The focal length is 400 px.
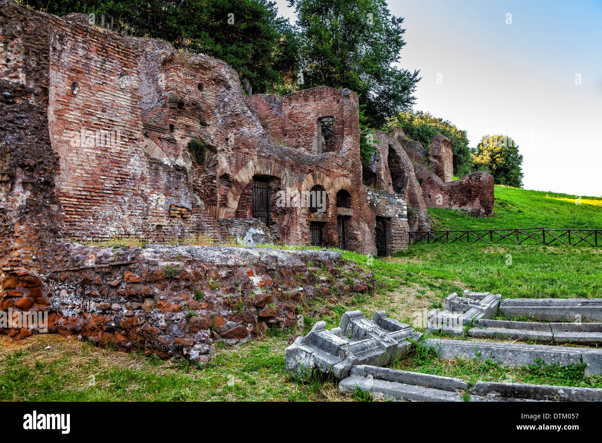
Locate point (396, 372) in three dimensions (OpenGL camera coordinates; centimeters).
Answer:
(93, -147, -390)

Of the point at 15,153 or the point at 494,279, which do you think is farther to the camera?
the point at 494,279

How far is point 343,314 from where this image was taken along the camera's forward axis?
5234 millimetres

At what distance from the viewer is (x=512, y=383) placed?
3375mm

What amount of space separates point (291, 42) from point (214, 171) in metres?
18.3

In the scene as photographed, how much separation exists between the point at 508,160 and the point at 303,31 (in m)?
29.0

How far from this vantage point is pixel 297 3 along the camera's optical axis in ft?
96.5

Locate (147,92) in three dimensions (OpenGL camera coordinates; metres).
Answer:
(-4.09, 3.44, -10.70)

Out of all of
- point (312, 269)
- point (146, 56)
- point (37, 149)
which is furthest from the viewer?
point (146, 56)

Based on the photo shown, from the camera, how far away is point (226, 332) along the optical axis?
5.61 m

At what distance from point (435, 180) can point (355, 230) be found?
13236 mm

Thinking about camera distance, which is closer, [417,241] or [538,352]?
[538,352]

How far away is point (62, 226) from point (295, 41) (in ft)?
78.2

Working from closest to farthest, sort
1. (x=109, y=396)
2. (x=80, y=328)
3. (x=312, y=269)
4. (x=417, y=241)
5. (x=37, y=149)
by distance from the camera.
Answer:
(x=109, y=396) < (x=80, y=328) < (x=37, y=149) < (x=312, y=269) < (x=417, y=241)

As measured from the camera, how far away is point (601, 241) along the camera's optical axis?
17312 millimetres

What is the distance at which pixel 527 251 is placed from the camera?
53.0 ft

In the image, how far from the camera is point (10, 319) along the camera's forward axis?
577 centimetres

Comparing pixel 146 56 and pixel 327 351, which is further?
pixel 146 56

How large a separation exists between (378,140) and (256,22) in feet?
32.0

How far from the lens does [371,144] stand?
23.2 meters

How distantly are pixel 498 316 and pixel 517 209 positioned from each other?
24.5m

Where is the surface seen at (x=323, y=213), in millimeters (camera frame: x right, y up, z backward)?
(946, 334, -16562)

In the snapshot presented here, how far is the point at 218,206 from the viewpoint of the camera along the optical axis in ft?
39.4
